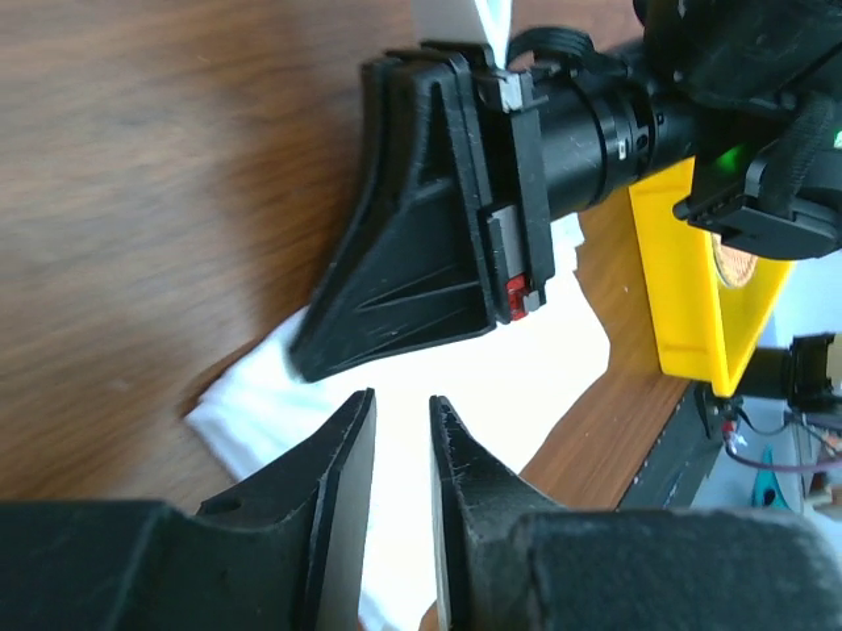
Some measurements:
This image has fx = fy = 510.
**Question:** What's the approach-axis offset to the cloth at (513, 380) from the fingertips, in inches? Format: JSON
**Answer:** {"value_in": 4.0}

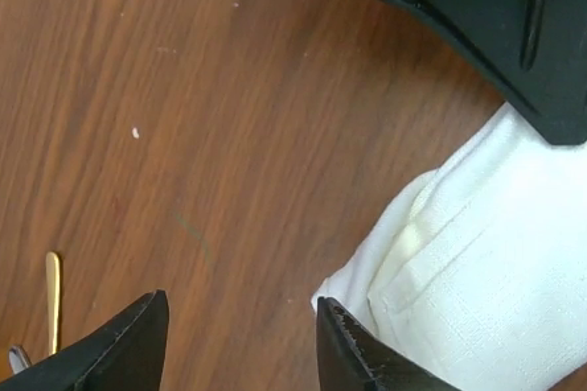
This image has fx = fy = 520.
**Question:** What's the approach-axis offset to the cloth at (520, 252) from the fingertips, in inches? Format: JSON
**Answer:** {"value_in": 1.2}

